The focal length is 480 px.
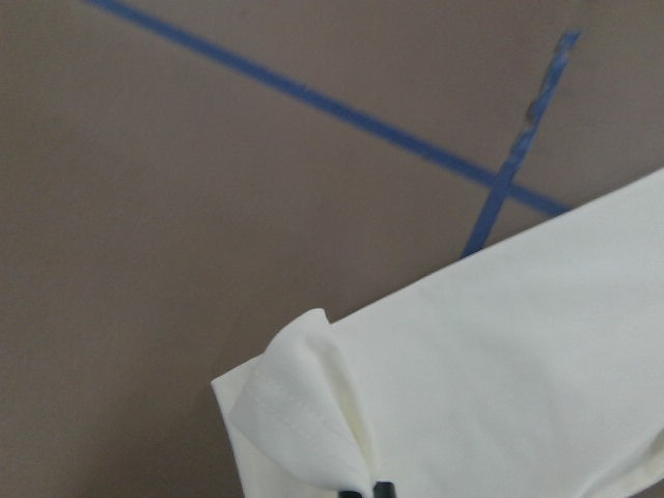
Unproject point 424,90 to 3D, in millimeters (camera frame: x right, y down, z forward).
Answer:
(61, -107, 321)

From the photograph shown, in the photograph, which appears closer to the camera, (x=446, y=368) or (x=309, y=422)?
(x=309, y=422)

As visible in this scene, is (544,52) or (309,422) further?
(544,52)

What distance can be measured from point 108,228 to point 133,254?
0.024 meters

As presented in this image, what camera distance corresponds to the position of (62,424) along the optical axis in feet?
0.889

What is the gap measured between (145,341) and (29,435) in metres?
0.080

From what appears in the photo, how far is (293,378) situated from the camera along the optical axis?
0.625 ft

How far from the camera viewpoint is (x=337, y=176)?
1.010ft

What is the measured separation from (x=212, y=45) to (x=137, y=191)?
0.377 ft

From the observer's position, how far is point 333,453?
0.174 metres

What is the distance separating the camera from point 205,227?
0.980 ft

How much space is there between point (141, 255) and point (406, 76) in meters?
0.207

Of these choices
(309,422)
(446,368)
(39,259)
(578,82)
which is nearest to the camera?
(309,422)

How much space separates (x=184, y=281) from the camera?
29.0 cm

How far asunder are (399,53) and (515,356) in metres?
0.211

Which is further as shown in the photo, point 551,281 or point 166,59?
point 166,59

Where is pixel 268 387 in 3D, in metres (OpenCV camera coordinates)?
(-0.026, 0.054, 0.193)

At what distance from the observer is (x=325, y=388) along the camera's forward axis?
0.628ft

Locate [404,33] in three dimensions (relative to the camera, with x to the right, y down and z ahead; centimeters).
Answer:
(5.0, -15.2, 33.5)

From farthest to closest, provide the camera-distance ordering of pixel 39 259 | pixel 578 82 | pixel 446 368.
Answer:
pixel 578 82 > pixel 39 259 > pixel 446 368

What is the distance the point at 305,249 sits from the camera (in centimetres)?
29.5

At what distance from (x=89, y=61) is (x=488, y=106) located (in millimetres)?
274

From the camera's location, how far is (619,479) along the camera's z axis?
249 mm
